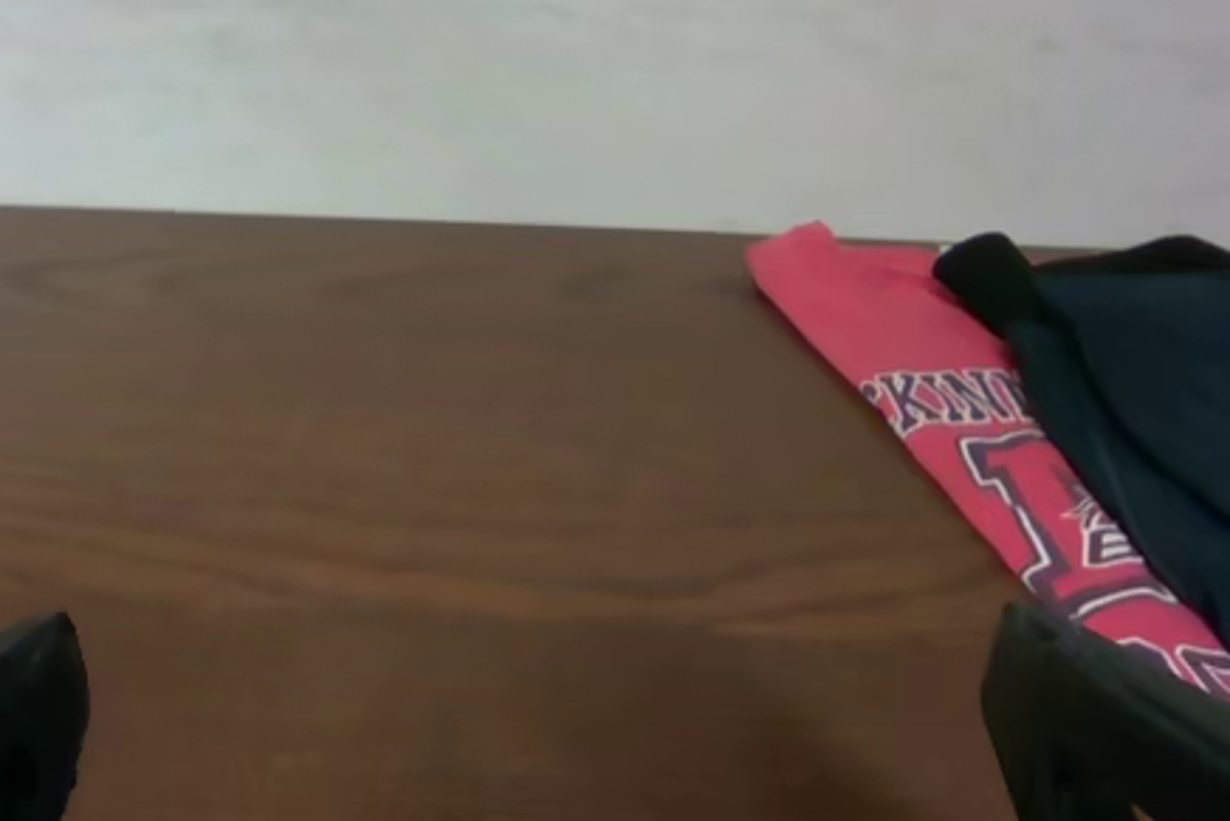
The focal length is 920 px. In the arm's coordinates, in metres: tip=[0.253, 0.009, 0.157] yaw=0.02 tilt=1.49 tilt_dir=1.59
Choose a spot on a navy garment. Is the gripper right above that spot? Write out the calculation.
Navy garment: at (1228, 376)
Where the gripper would land: below the picture
Gap right in the picture ≈ 0.299 m
Gap up in the picture ≈ 0.270 m
Picture right, in the arm's axes = (cos(yaw), sin(yaw)) = (cos(0.02), sin(0.02)) = (1.000, 0.020)
Picture up, in the arm's axes = (-sin(yaw), cos(yaw)) = (-0.020, 1.000)
Move = gap right × picture right + gap up × picture up = 0.299 × (1.000, 0.020) + 0.270 × (-0.020, 1.000) = (0.294, 0.276) m
New position = tip + move = (0.253, 0.009) + (0.294, 0.276) = (0.547, 0.285) m
Length of the move = √(0.294² + 0.276²) = 0.403 m
Lined up (within 0.02 m)? 0.403 ≥ 0.02, so no
